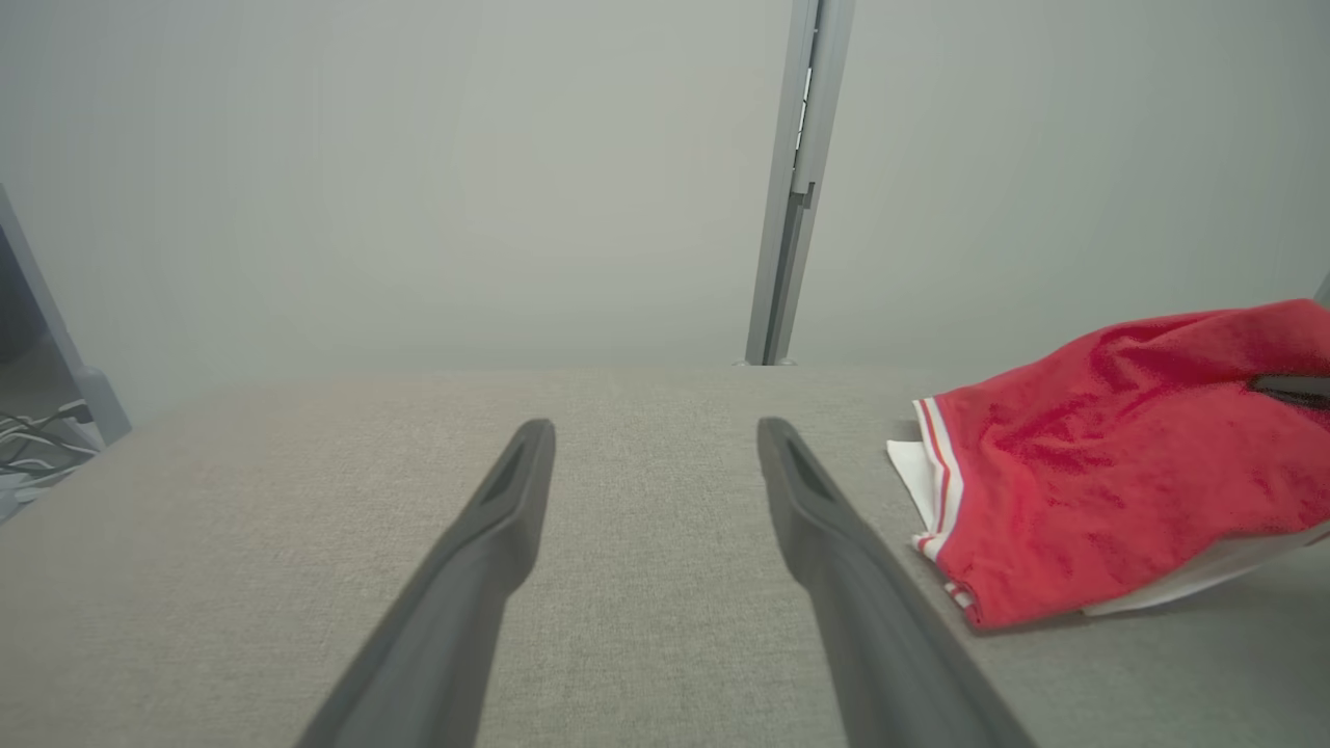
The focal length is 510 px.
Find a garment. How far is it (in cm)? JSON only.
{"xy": [1121, 457], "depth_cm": 24.5}
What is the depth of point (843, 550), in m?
0.072
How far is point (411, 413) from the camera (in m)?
0.366
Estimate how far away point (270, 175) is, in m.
0.598
